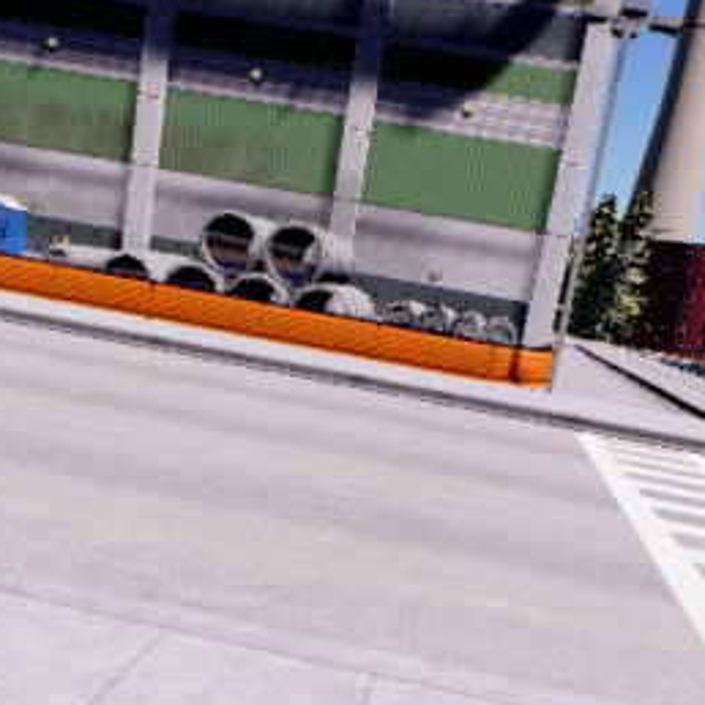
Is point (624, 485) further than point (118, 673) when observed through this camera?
Yes

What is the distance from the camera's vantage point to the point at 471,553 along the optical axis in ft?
28.0

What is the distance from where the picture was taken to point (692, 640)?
7.03 metres

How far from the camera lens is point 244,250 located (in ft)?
109

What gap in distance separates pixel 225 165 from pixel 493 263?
10.9m

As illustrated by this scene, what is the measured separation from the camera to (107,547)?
701cm

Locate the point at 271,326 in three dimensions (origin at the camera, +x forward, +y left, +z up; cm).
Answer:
(2540, 226, 59)

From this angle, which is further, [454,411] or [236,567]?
[454,411]

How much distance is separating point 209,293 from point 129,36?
1449 centimetres

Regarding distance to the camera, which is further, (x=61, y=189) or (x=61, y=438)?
(x=61, y=189)

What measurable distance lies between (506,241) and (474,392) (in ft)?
43.5

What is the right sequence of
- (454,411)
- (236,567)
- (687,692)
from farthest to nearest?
(454,411), (236,567), (687,692)

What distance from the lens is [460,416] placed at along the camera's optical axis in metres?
18.5

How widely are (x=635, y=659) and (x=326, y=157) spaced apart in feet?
97.1

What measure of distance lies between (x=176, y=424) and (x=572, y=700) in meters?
8.61

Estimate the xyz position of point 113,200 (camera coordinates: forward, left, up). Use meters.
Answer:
(35.70, 9.29, 5.67)

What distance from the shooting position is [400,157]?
3383 centimetres

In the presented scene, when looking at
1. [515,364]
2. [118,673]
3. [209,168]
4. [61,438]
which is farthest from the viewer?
[209,168]

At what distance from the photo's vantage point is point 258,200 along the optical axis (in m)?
34.8

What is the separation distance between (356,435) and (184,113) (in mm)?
24169

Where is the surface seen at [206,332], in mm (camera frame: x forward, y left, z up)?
(25048, 4074, 427)

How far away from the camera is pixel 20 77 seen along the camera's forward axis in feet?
118

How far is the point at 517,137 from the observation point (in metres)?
33.1
